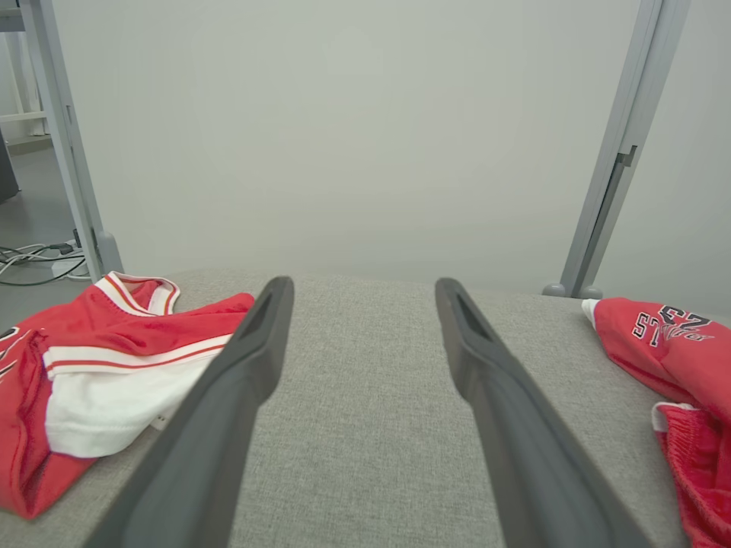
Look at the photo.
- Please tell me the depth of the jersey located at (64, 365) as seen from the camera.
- approximately 21.5 cm
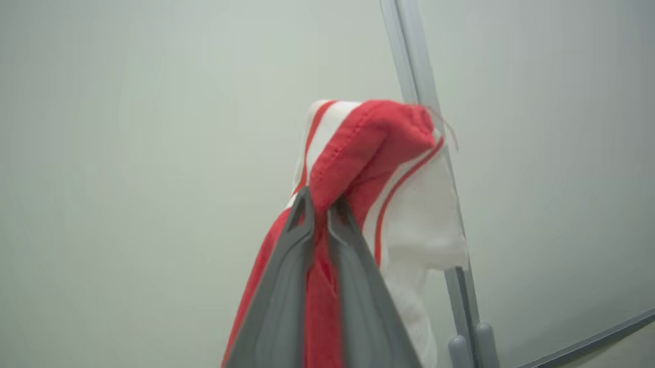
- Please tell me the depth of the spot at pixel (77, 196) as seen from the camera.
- approximately 39.6 cm
